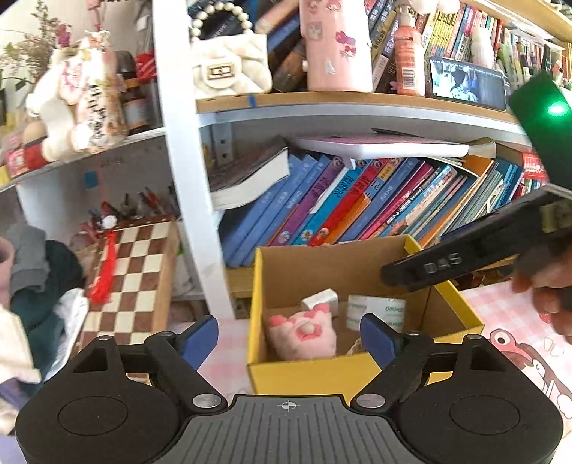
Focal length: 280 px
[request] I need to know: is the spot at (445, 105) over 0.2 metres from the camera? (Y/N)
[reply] Y
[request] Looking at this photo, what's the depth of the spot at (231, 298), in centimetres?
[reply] 43.4
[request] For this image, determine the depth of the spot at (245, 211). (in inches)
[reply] 18.6
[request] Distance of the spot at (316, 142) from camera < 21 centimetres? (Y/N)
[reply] N
